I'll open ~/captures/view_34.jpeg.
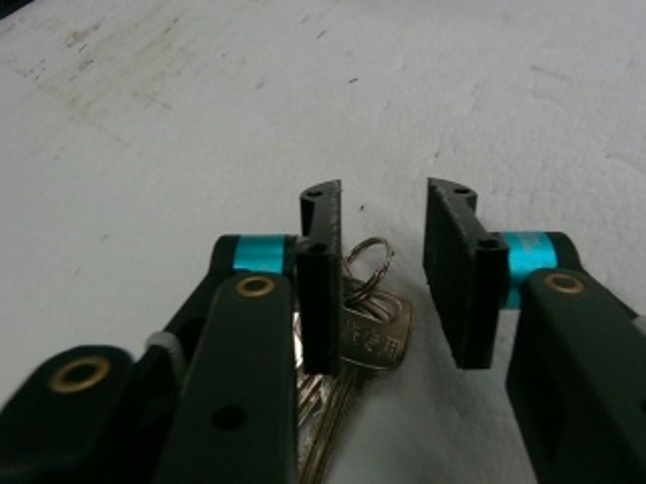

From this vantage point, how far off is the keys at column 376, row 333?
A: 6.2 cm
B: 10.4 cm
B

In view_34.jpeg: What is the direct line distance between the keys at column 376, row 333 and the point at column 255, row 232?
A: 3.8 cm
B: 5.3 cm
B

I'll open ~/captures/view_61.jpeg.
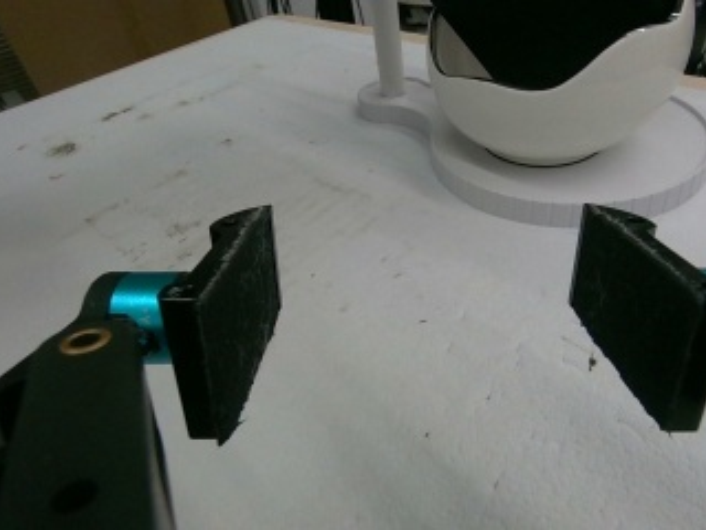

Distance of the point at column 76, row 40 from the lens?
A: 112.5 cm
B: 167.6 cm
B

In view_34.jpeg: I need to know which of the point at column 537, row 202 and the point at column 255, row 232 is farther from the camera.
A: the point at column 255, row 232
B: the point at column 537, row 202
A

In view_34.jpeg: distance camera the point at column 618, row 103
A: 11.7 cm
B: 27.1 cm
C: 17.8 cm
A

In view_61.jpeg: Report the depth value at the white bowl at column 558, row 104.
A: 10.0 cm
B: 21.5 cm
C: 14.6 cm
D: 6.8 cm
B

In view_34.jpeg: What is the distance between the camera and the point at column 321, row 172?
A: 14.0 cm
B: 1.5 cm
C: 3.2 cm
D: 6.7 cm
A

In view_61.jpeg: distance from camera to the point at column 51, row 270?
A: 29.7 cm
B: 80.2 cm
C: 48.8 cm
A

